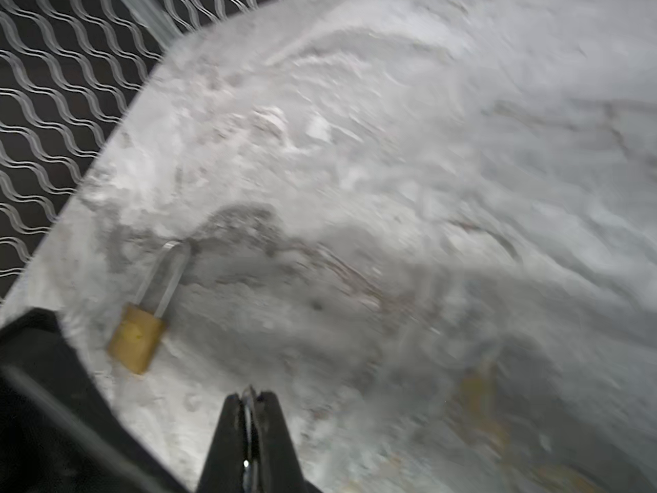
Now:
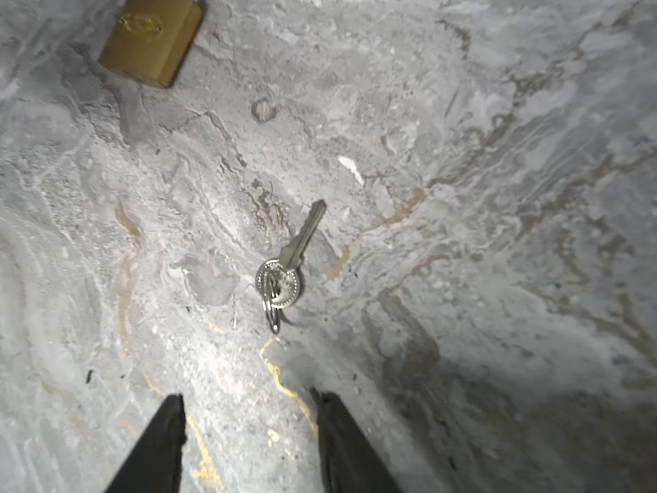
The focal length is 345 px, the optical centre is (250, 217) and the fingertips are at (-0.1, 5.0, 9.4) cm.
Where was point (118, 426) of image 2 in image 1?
out of view
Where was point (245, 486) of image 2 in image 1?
out of view
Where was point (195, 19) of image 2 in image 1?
[158, 328]
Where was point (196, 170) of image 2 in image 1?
[151, 442]
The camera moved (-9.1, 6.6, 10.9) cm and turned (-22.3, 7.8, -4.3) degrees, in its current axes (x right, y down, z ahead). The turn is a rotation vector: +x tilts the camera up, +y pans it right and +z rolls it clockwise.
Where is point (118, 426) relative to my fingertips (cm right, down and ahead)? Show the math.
Match in image 1: out of view, so can't triangulate
Depth: about 16.0 cm
Right of the camera: about -6.1 cm
Down from the camera: about 9.1 cm
From the fingertips = (right, down, depth) - fingertips = (-6.1, 9.1, 16.0) - (-0.1, 5.0, 9.4) = (-6.0, 4.1, 6.6) cm
Is that point where the fingertips would close? no
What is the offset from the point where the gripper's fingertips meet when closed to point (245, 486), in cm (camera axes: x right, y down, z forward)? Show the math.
Match in image 1: out of view, so can't triangulate
Depth: about 12.9 cm
Right of the camera: about -0.1 cm
Down from the camera: about 9.5 cm
From the fingertips = (right, down, depth) - fingertips = (-0.1, 9.5, 12.9) - (-0.1, 5.0, 9.4) = (0.0, 4.5, 3.5) cm
Is that point where the fingertips would close? no
